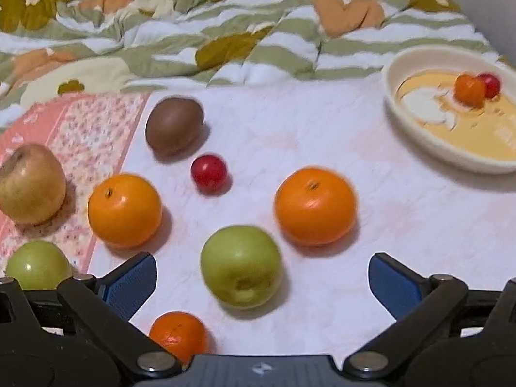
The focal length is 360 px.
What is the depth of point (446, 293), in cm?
8.0
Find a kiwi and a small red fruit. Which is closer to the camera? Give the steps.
Kiwi: at (175, 125), depth ≈ 31.9 cm
Small red fruit: at (210, 173), depth ≈ 28.9 cm
Compare the depths: 28.9 < 31.9
Closer: small red fruit
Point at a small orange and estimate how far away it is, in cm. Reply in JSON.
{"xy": [179, 336], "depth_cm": 19.1}
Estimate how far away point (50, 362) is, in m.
0.05
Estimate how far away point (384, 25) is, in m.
0.88
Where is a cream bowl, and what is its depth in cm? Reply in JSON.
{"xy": [469, 164], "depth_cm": 27.1}
